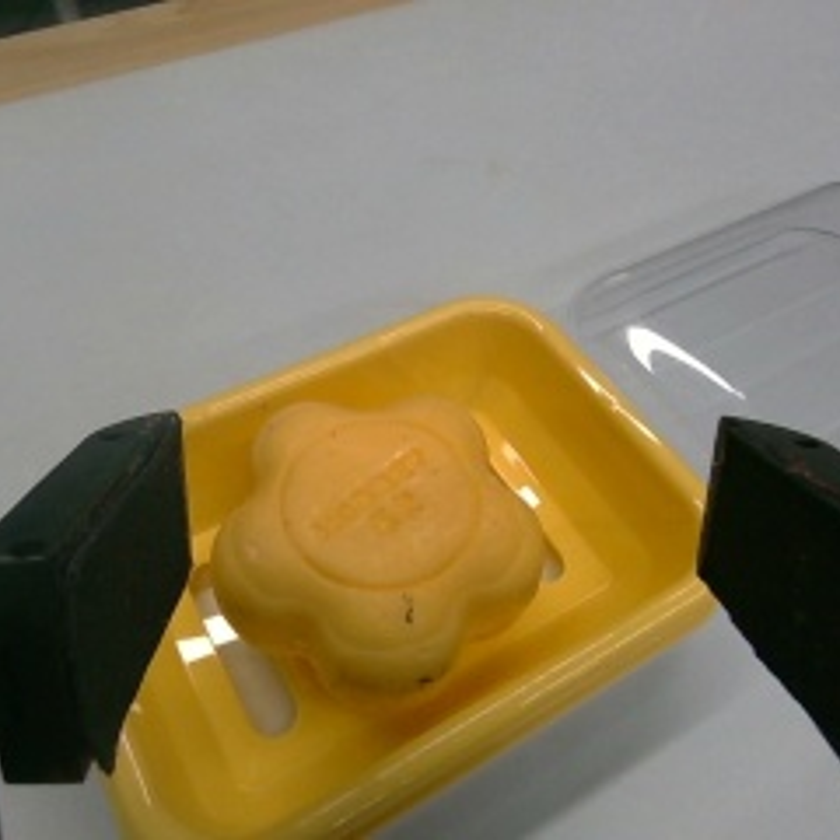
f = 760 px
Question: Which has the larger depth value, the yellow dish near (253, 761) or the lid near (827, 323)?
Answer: The farther one is the lid.

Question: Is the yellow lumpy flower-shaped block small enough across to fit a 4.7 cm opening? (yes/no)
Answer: No.

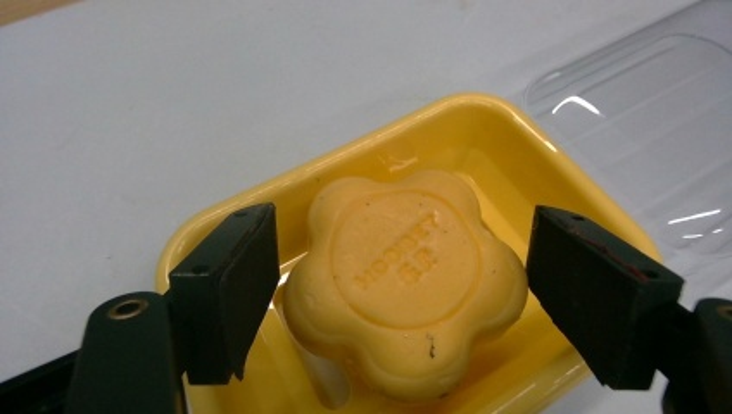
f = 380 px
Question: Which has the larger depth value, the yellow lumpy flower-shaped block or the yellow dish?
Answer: The farther one is the yellow dish.

